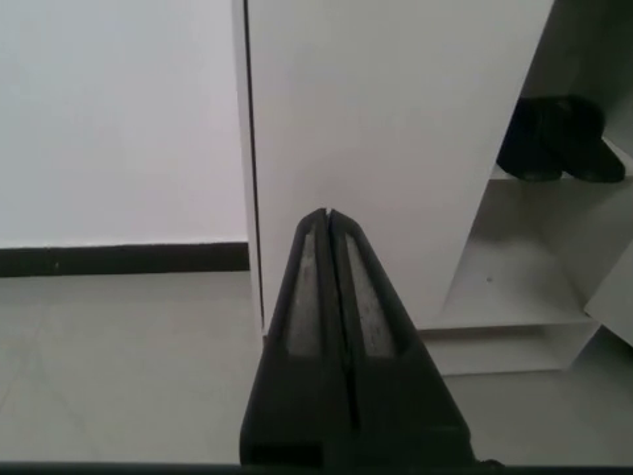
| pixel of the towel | not found |
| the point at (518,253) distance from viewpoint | 0.681 meters |
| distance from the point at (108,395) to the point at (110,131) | 0.386 meters |
